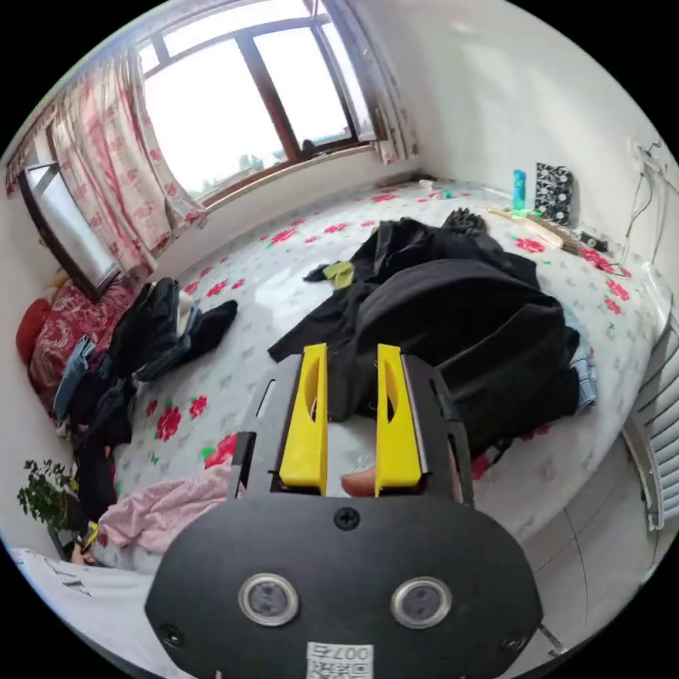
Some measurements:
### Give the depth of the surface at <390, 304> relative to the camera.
approx. 359 millimetres

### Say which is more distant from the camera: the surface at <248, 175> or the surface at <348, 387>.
the surface at <248, 175>

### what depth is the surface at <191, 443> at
approx. 498 millimetres

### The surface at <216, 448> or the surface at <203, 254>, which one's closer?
the surface at <216, 448>

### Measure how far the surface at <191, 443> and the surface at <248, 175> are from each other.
approx. 1886 millimetres

